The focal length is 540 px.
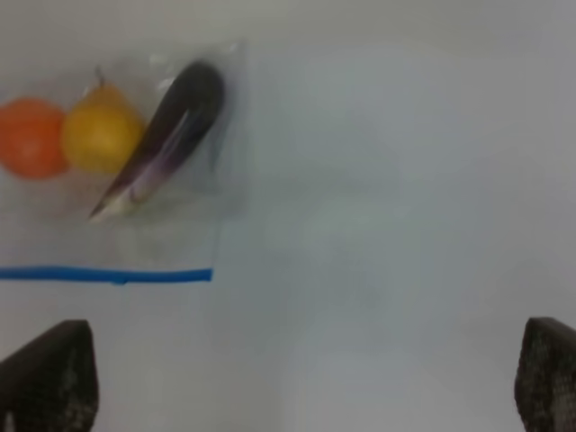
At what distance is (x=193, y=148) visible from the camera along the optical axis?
46.0 cm

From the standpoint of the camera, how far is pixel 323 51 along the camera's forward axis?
464 millimetres

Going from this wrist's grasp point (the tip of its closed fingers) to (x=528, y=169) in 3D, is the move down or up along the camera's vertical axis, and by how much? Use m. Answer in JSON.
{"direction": "up", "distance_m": 0.065}

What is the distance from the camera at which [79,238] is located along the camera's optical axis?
51.5 centimetres

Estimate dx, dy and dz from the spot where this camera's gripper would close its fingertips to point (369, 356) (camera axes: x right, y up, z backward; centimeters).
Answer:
(5.4, -6.6, -26.2)

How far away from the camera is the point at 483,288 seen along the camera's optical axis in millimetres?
367

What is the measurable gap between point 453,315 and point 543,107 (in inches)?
6.33

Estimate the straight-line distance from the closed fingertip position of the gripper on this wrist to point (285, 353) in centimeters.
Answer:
29.4

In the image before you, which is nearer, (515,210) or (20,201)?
(515,210)

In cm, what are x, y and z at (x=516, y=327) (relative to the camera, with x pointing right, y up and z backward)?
(14.8, -7.0, -35.4)

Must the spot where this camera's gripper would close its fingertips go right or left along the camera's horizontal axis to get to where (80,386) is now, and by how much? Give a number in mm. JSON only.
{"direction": "left", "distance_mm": 46}

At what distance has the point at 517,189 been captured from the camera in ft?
1.239

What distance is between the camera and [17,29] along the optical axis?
1.953ft

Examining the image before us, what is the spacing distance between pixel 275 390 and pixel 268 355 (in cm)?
2.6

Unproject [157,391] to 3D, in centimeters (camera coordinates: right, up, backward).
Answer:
(-10.5, -14.0, -44.4)

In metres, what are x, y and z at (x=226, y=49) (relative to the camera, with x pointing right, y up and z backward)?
(-0.055, 0.157, -0.501)

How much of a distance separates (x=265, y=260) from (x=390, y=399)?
5.46 inches

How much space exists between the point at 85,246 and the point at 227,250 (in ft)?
0.496

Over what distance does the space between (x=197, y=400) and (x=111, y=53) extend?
0.348 m

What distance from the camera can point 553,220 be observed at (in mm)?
364

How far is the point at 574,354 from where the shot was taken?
9.9cm

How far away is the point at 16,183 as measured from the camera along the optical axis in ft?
1.798

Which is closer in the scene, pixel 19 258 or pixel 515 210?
pixel 515 210

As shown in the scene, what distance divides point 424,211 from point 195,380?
0.722ft
